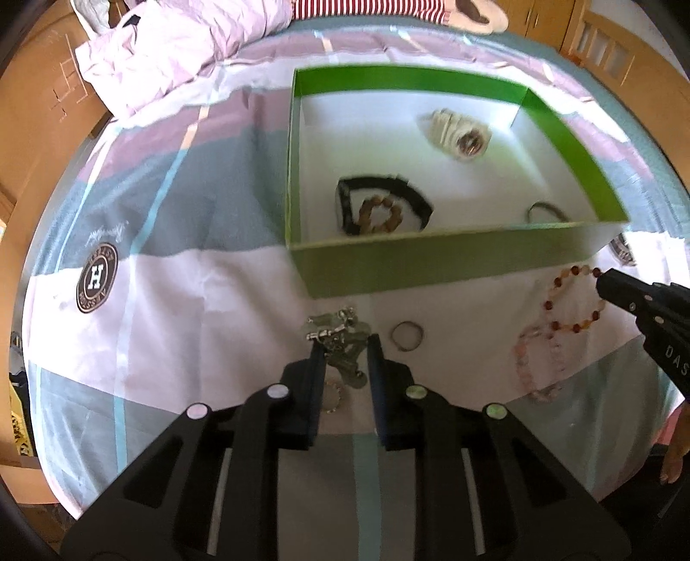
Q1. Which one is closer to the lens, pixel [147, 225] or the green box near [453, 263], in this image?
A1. The green box near [453, 263]

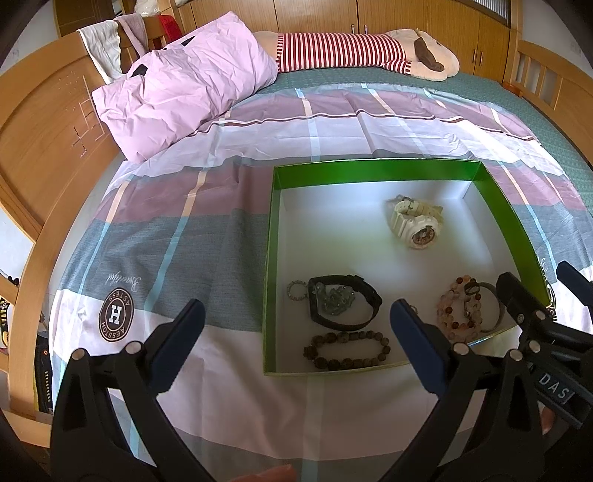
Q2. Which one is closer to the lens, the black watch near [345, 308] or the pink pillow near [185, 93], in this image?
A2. The black watch

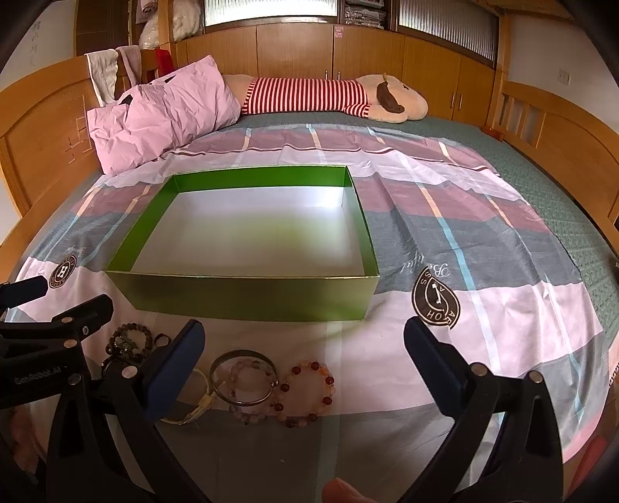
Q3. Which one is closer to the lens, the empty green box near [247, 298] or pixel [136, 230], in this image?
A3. The empty green box near [247, 298]

